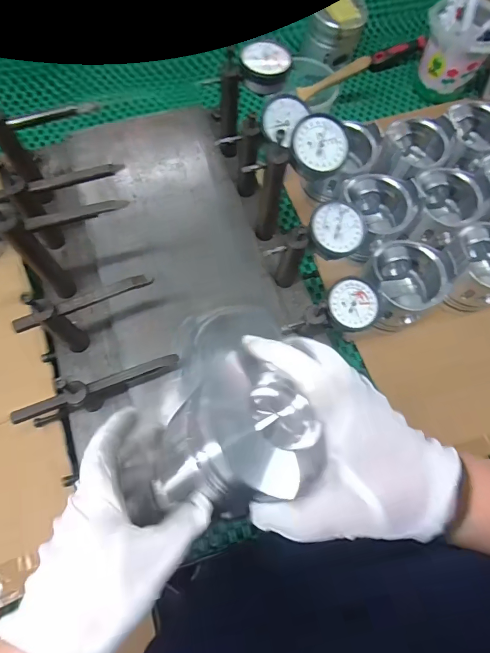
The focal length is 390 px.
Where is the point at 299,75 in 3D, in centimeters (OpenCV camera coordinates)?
(11.3, -51.9, 80.7)

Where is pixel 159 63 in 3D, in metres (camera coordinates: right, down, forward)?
(-0.134, -0.413, 0.613)

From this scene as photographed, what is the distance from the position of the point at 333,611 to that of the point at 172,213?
0.424 meters

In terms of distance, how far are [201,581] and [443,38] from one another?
896 mm

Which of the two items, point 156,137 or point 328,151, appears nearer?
point 328,151

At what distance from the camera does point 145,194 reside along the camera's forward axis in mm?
484

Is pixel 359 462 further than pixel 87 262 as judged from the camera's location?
No

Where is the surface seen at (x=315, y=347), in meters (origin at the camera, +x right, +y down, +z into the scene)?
(0.050, 0.015, 0.275)

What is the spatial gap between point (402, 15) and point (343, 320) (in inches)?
31.17

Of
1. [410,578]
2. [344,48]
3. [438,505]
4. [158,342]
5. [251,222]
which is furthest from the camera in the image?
[344,48]

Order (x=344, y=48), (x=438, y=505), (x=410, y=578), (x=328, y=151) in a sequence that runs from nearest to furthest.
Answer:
(x=438, y=505)
(x=410, y=578)
(x=328, y=151)
(x=344, y=48)

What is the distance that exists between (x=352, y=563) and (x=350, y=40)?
2.730ft

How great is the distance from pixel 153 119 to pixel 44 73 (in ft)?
0.672

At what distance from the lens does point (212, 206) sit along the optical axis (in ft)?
1.583

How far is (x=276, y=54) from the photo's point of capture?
413 millimetres

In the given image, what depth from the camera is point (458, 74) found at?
718 millimetres

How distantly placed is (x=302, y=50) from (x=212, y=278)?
0.592m

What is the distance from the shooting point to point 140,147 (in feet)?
1.639

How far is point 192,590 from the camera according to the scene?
0.898 feet

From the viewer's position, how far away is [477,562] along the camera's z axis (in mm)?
250

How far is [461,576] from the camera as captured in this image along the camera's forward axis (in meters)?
0.254

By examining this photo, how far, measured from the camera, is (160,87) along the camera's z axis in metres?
0.603

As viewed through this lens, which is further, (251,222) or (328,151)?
(251,222)
